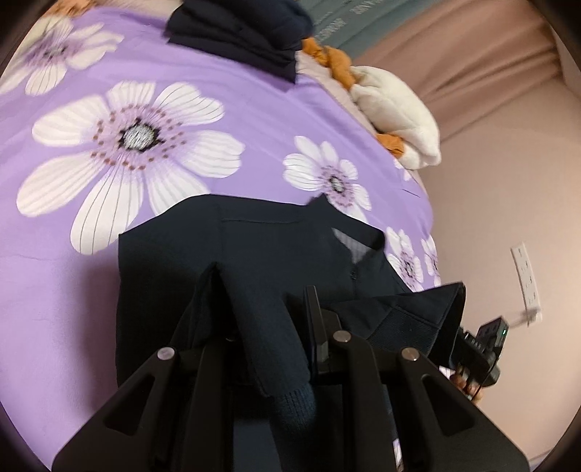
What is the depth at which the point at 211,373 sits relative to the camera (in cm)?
5.9

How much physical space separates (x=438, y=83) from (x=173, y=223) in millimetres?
1504

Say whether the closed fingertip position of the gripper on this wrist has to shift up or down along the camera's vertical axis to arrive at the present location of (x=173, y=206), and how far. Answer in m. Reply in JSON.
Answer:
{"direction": "up", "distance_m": 0.061}

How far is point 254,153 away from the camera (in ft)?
0.919

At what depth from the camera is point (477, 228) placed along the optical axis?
910mm

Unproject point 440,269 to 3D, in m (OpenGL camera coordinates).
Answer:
(0.824, -0.184, -1.024)

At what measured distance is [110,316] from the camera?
0.110 metres

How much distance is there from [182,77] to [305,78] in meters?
0.292

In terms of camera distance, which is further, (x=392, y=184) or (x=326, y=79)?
(x=392, y=184)

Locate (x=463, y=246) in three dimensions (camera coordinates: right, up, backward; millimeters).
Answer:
(943, -53, -955)

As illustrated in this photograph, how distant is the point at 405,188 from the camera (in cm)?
68.4

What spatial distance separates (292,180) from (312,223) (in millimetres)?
74

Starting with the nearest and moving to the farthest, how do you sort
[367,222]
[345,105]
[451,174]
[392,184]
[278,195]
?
[278,195], [367,222], [345,105], [392,184], [451,174]

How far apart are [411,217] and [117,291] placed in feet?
2.557

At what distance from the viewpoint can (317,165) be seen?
0.378m

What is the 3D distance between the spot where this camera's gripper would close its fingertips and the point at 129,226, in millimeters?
137

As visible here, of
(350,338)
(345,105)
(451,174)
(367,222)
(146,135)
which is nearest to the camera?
(350,338)

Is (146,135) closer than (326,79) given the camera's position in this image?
Yes

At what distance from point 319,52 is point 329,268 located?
79.6 cm

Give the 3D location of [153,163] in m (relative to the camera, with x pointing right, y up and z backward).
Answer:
(-0.132, 0.070, -0.177)

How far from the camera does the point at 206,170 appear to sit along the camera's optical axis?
218mm

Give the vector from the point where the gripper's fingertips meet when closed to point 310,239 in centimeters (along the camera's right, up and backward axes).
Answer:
(2.3, 3.1, -13.9)

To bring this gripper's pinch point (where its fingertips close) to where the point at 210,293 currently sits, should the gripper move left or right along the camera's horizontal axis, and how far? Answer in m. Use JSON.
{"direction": "left", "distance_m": 0.036}

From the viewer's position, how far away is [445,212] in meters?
1.100

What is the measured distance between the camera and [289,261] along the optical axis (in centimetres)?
23.3

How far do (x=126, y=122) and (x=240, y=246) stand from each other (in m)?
0.183

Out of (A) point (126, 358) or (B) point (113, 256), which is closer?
(A) point (126, 358)
